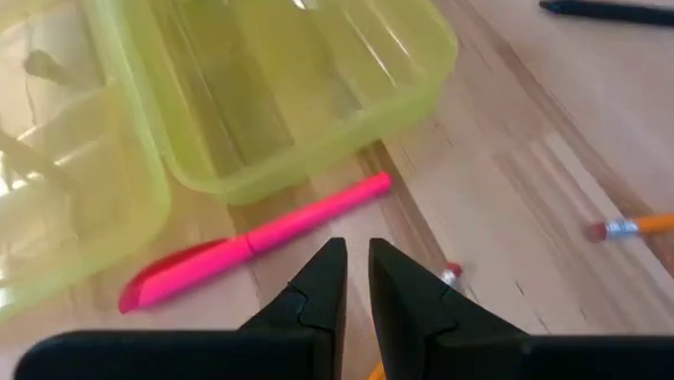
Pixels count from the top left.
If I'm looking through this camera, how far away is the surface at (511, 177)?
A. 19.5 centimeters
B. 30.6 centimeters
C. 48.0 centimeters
A. 19.5 centimeters
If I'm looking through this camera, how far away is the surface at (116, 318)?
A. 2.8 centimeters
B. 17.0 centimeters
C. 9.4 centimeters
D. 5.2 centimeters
B. 17.0 centimeters
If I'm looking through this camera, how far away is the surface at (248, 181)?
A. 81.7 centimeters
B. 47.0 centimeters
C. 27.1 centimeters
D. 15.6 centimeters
D. 15.6 centimeters
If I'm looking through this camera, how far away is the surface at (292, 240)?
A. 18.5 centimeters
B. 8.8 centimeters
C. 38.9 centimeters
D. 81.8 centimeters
A. 18.5 centimeters
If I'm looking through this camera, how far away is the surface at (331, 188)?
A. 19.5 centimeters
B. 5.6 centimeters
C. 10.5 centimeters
A. 19.5 centimeters
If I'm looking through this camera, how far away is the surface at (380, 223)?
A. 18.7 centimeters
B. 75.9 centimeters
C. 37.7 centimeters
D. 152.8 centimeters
A. 18.7 centimeters
